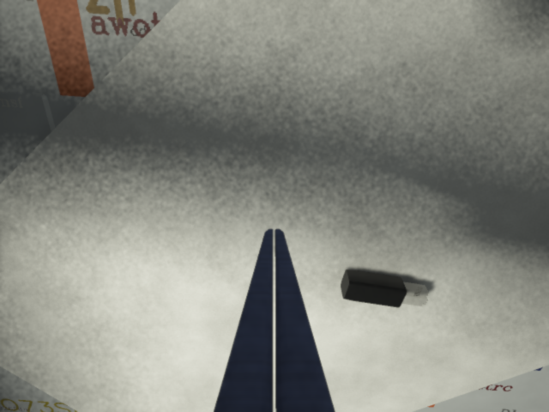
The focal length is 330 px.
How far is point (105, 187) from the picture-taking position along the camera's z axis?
18.3cm

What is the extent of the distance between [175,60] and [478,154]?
6.09 inches

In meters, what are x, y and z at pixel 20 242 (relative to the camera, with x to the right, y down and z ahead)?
(-0.158, 0.023, 0.203)

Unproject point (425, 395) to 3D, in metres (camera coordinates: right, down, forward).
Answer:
(0.121, 0.152, 0.262)

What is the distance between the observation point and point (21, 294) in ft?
0.739

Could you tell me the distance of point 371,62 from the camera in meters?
0.147

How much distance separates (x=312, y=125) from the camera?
0.162m

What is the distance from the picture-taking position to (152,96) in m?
0.158

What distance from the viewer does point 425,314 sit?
0.220 m

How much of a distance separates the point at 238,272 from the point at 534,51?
0.613ft

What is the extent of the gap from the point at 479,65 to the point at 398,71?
36 mm

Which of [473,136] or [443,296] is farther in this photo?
[443,296]

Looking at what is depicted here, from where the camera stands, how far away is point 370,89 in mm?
153

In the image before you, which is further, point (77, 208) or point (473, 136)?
point (77, 208)

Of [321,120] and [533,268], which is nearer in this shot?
[321,120]

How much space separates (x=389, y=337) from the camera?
0.232 meters

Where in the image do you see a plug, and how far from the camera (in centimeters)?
(382, 289), 19.2 centimeters
